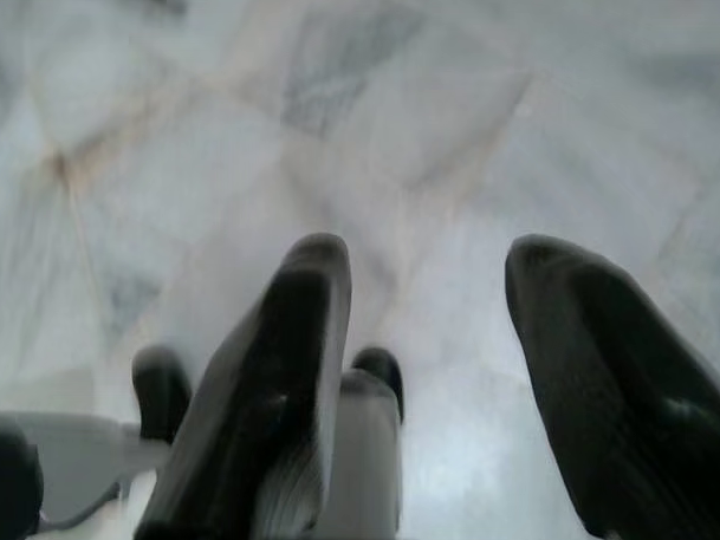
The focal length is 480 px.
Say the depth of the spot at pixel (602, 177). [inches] 26 inches
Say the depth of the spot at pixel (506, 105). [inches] 27 inches
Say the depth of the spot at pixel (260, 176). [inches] 28 inches
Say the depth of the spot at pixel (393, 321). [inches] 26 inches
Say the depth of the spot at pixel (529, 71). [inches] 28 inches
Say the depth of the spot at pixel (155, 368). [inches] 25 inches
